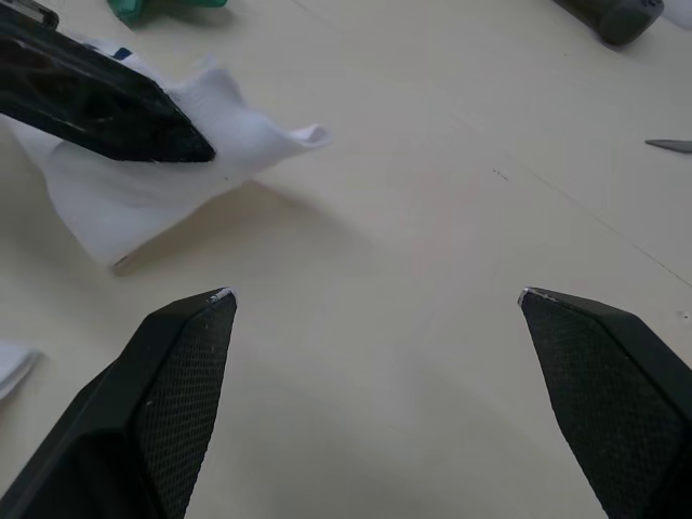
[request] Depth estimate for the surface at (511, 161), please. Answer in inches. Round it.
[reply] around 12 in
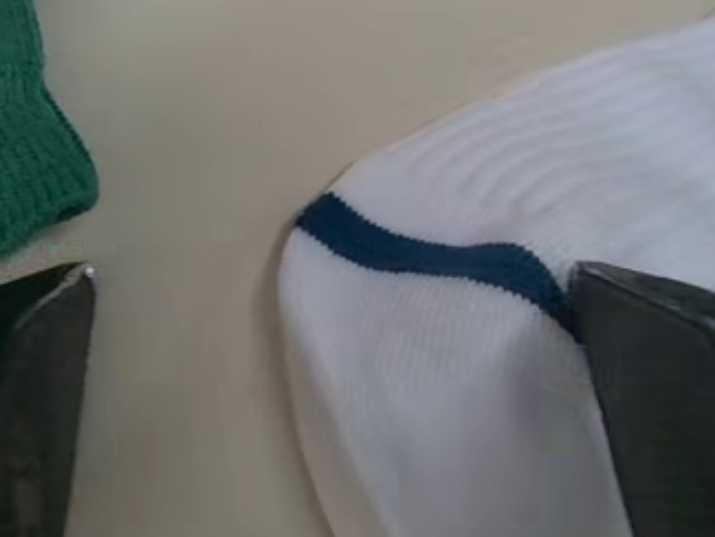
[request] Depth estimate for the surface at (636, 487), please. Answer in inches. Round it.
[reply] around 4 in
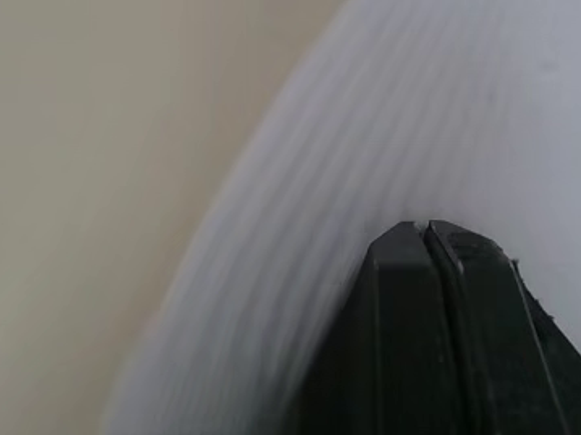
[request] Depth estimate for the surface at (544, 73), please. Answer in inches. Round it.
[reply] around 4 in
